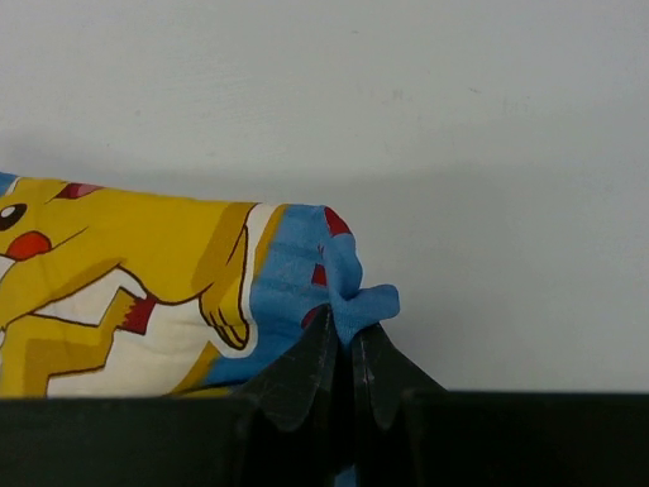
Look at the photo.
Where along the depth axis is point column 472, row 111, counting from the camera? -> Along the camera's viewing axis, point column 472, row 111 is 416 mm out.
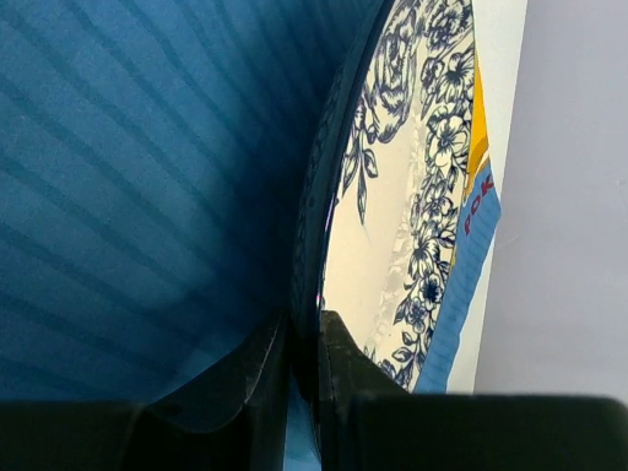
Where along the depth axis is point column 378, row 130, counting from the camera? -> Along the camera's viewing axis, point column 378, row 130 is 200 mm out.
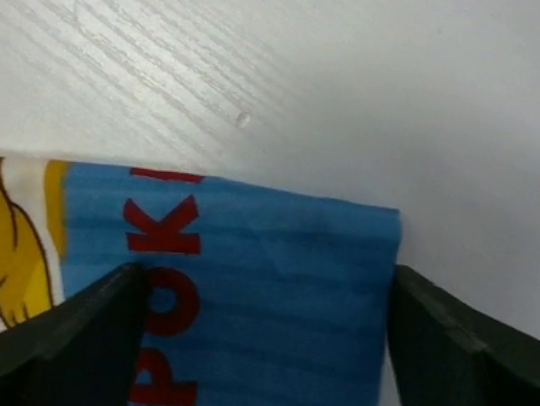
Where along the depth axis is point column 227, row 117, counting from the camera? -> Along the camera's viewing axis, point column 227, row 117 is 145 mm out.
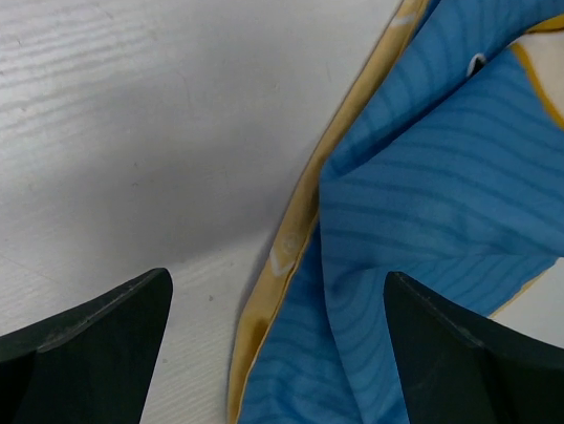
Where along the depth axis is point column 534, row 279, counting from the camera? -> Along the camera's viewing axis, point column 534, row 279 is 282 mm out.
